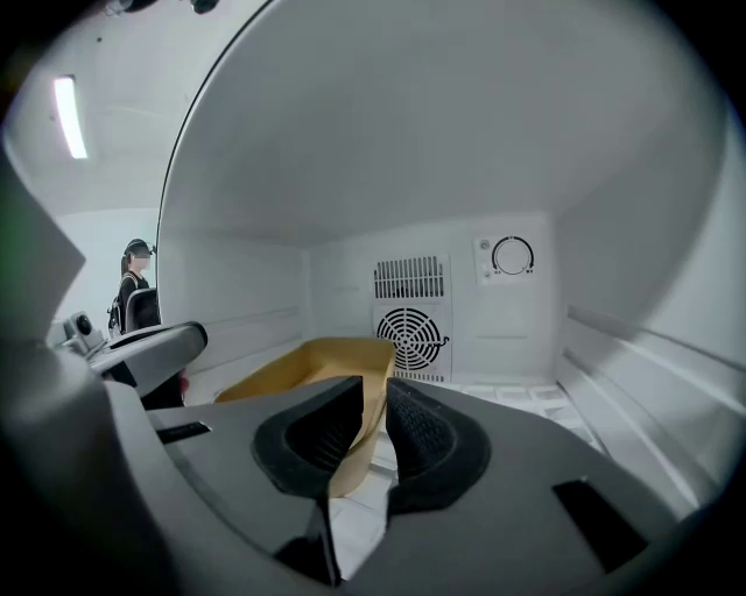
Set the gripper width for the vent at column 405, row 278: how wide is it in cm? Leave out the unit. 4.7
How long is it, the vent at column 405, row 278 in cm? Leave out the unit. 8.9
Compute the depth of the round fan grille at column 413, row 332 in camera coordinates. Measure in cm. Leave out the unit. 21.7
